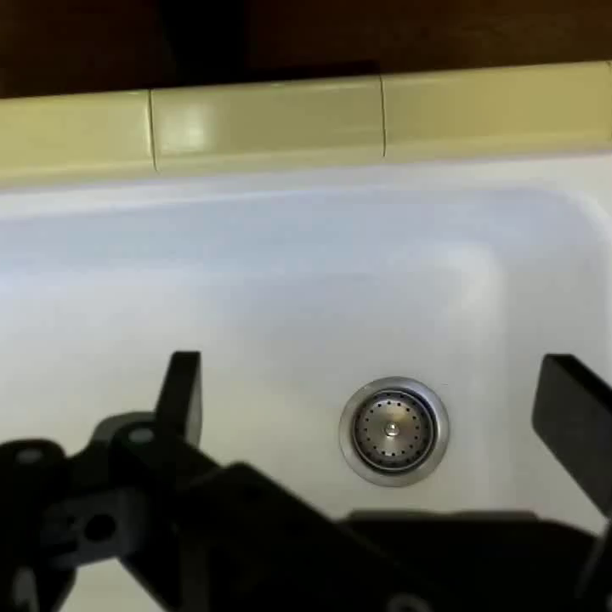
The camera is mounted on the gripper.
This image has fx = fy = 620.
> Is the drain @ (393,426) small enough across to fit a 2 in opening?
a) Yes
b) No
b)
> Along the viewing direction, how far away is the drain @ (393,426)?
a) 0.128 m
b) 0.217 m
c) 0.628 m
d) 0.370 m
c)
